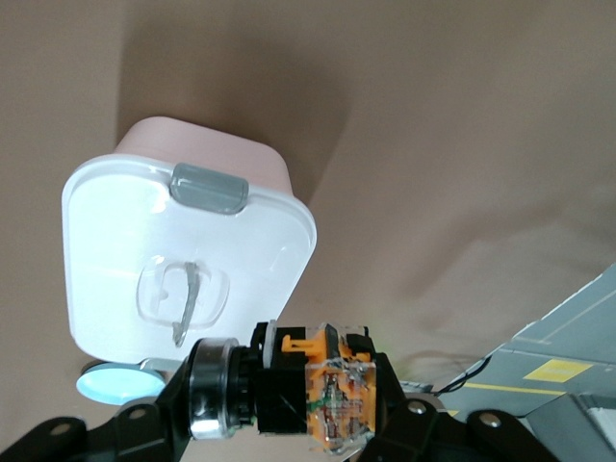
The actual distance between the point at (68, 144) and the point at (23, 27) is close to 12.7 cm.
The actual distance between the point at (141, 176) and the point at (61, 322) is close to 53.3 cm.
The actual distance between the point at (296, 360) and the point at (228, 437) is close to 3.5 cm.
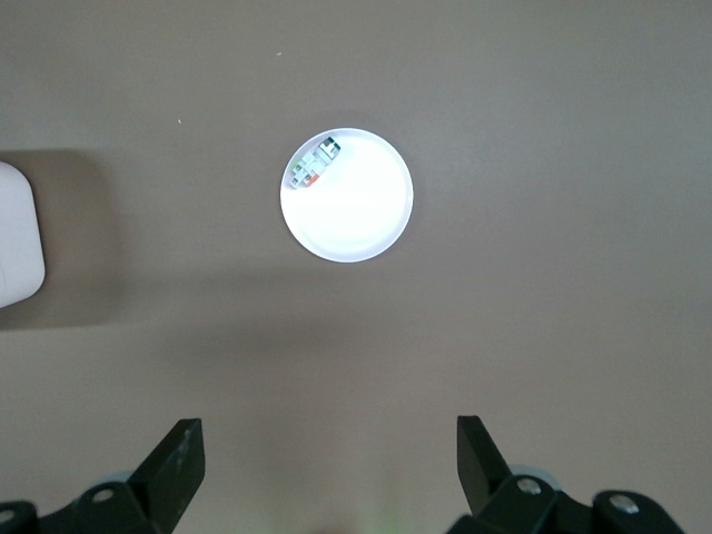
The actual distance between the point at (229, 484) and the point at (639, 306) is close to 69.2 cm.
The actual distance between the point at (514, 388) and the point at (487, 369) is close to 5.3 cm.
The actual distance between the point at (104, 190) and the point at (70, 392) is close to 31.5 cm.
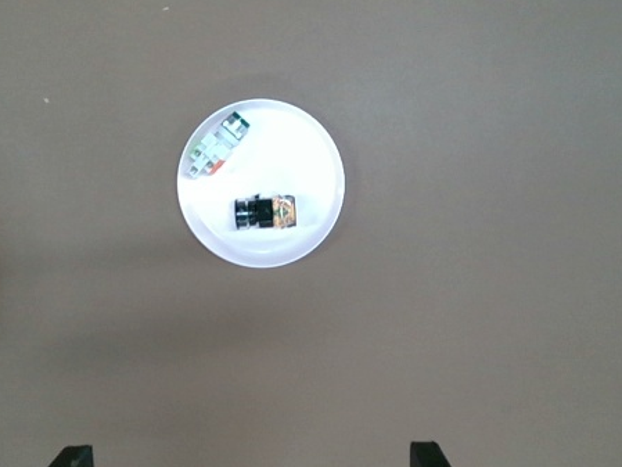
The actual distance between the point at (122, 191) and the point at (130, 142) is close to 5.7 cm.
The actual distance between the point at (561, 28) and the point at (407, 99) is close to 18.1 cm.
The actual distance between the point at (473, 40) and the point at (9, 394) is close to 68.2 cm.
